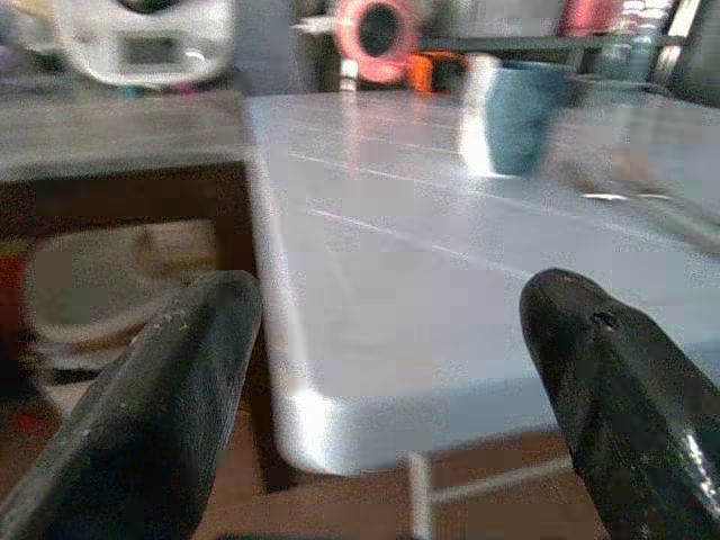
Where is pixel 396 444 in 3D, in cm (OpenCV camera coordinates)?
(1.3, 7.3, 18.6)

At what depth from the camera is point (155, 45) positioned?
81.0 cm

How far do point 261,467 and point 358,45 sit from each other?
787 millimetres

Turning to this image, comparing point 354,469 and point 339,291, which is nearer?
point 354,469

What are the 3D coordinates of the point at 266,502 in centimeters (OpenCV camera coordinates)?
(-19.2, 46.2, 89.3)

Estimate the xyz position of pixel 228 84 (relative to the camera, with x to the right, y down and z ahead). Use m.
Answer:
(-0.256, -0.346, 0.866)

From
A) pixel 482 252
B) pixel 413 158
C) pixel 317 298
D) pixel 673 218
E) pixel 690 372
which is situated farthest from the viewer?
pixel 413 158

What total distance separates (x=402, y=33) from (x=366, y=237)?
625 mm

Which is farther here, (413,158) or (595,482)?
(413,158)

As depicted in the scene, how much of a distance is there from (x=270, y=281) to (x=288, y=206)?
4.20 inches

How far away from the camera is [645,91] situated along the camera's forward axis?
84.4 cm

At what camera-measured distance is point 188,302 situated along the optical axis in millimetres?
79

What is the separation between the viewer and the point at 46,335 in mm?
903

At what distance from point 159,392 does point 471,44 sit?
947 mm

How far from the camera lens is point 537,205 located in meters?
0.35

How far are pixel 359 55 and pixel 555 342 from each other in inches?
32.11

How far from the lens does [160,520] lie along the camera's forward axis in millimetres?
62

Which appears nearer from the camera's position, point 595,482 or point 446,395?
point 595,482

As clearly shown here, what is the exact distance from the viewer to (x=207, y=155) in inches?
20.63

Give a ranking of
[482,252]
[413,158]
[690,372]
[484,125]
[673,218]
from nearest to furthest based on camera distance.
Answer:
[690,372] → [482,252] → [673,218] → [484,125] → [413,158]

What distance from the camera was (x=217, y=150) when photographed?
1.730 ft

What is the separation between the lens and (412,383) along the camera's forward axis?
18.4cm

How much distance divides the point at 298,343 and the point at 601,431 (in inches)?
5.91
